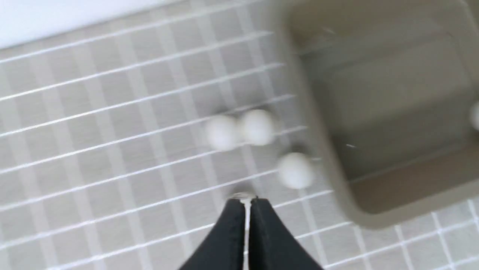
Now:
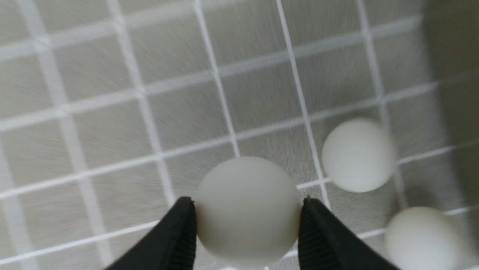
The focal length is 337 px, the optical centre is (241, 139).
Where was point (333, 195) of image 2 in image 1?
[252, 150]
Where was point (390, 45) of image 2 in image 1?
[278, 73]
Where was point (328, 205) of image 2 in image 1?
[252, 156]
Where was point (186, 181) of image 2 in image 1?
[175, 144]
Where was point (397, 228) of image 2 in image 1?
[281, 163]
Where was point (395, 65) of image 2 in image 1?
[281, 82]
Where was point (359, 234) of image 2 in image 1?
[266, 170]
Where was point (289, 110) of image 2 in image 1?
[227, 107]
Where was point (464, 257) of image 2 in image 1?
[322, 181]
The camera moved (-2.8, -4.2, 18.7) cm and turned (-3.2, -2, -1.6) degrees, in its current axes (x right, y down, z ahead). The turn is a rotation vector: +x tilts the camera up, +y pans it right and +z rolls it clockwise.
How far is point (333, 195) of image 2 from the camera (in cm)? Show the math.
In image 1: (252, 150)
Lens distortion: small
With the camera's turn undone = (252, 150) rotated by (3.2, 2, 1.6) degrees = (264, 132)
Shift in x = 264 - 333 = -69 px
Pixels from centre = 264 - 241 = 23 px
Depth = (focal length * move right - pixels from centre * move ahead) / shift = (337 * (-2.8) - 23 * 18.7) / (-69) = (-943.6 - 430.1) / (-69) = -1373.7 / (-69) = 19.9 cm
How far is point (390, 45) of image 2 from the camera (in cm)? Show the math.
In image 1: (278, 73)
Lens distortion: small
With the camera's turn undone = (278, 73) rotated by (3.2, 2, 1.6) degrees = (293, 54)
Shift in x = 293 - 390 = -97 px
Pixels from centre = 293 - 241 = 52 px
Depth = (focal length * move right - pixels from centre * move ahead) / shift = (337 * (-2.8) - 52 * 18.7) / (-97) = (-943.6 - 972.4) / (-97) = -1916 / (-97) = 19.8 cm
